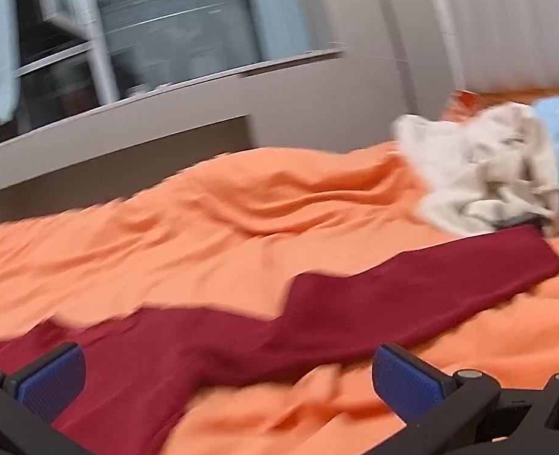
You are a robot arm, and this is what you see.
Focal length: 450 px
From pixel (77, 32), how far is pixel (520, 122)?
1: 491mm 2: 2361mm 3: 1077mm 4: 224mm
2: 2361mm
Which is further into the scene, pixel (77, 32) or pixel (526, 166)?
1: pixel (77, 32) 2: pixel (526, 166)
1: pixel (77, 32)
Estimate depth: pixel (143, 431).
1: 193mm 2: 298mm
2: 298mm
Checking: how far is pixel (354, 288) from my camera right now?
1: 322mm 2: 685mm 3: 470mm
3: 470mm
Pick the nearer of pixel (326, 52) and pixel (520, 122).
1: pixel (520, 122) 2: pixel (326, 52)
1: pixel (520, 122)
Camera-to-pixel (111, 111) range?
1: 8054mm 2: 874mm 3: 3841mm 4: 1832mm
4: 1832mm
